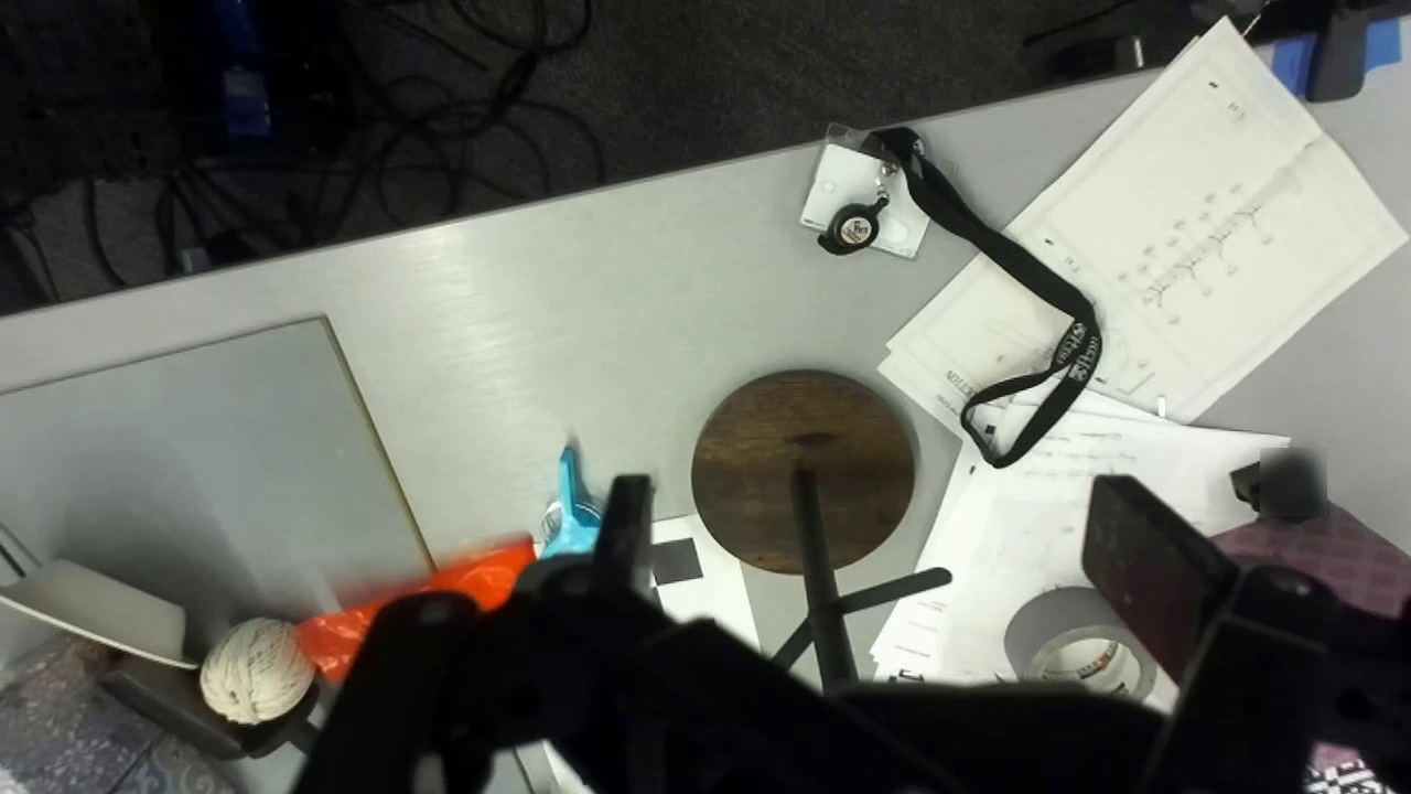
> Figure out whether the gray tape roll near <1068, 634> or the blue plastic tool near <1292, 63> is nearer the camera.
the blue plastic tool
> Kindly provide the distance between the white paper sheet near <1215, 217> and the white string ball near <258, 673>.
76.2 centimetres
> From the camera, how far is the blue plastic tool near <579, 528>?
63.1 centimetres
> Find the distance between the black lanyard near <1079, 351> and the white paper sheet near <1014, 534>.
16.0 centimetres
